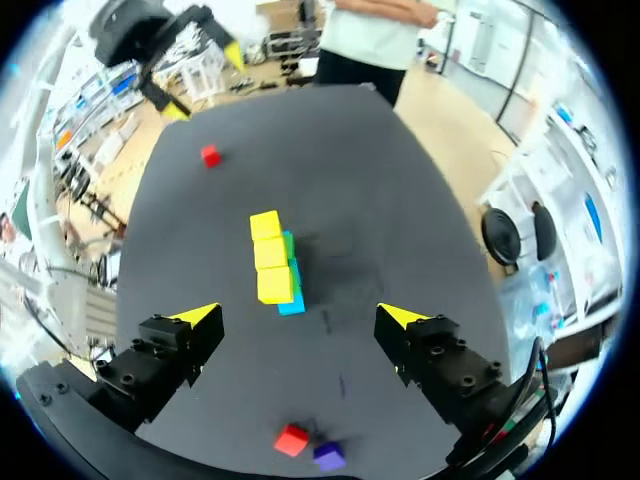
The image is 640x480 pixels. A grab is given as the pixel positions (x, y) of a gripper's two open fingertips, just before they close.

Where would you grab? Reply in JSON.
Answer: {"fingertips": [[252, 267], [300, 259]]}

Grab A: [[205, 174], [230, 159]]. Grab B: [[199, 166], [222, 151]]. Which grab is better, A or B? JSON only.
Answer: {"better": "B", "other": "misses"}

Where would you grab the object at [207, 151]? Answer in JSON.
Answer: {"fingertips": [[201, 163], [223, 153]]}

